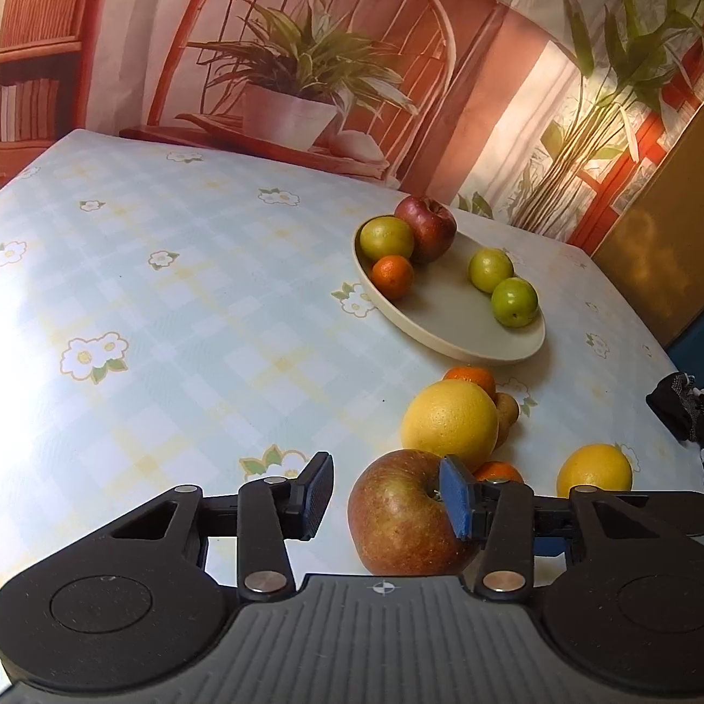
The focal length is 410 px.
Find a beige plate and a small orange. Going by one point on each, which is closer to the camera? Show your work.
Beige plate: pixel (445, 314), depth ~ 35.0 cm
Small orange: pixel (391, 277), depth ~ 31.1 cm
Depths: 31.1 < 35.0
Closer: small orange
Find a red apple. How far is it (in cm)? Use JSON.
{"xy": [433, 223], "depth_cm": 34.9}
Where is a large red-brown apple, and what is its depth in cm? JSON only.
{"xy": [397, 516], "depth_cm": 15.9}
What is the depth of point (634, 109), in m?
0.54
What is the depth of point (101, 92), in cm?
37.2
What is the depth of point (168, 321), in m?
0.24
